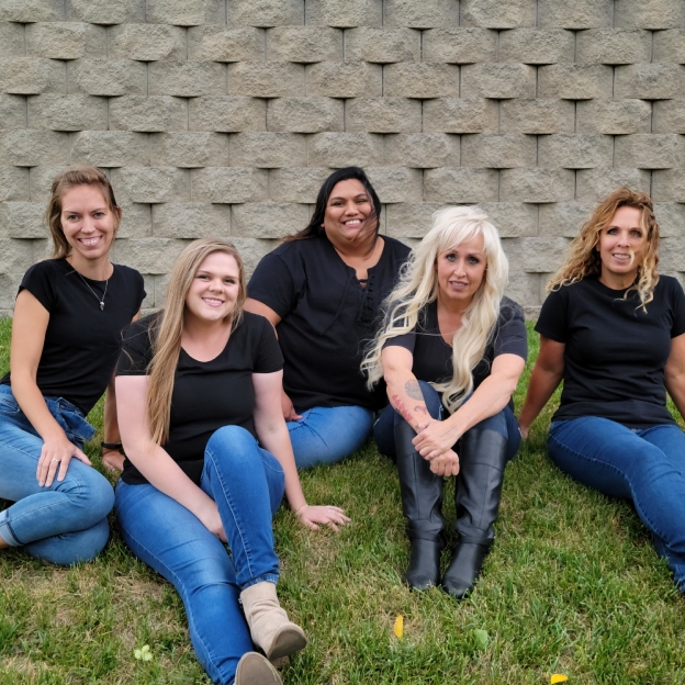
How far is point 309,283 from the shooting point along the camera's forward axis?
3828mm

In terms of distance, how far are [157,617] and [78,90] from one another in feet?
15.1

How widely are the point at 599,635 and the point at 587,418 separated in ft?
3.69

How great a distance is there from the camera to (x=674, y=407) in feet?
14.9

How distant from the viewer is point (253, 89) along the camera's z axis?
19.6 ft

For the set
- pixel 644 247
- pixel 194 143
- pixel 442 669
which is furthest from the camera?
pixel 194 143

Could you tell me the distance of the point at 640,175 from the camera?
616 cm

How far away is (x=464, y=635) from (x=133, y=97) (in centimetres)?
487

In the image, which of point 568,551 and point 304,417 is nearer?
point 568,551

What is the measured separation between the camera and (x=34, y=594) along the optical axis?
2.65 metres

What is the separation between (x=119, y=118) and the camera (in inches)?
235

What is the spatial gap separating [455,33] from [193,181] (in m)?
2.28

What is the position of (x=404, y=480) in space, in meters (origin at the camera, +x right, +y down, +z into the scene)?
(0.23, 0.51, 2.94)

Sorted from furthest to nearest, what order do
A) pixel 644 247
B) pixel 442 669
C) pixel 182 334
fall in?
1. pixel 644 247
2. pixel 182 334
3. pixel 442 669

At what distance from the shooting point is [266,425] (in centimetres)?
303

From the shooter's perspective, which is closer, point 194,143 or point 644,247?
point 644,247

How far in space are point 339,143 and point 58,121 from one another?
2135 millimetres

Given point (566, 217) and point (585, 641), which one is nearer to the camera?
point (585, 641)

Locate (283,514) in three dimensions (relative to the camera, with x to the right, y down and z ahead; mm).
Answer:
(-238, 696, 3188)

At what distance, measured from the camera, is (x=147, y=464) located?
8.95ft

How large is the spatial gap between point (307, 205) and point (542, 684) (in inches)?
177

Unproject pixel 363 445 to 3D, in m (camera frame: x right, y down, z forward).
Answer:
(0.11, 0.52, 3.99)

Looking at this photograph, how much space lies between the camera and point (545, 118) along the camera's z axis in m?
6.05
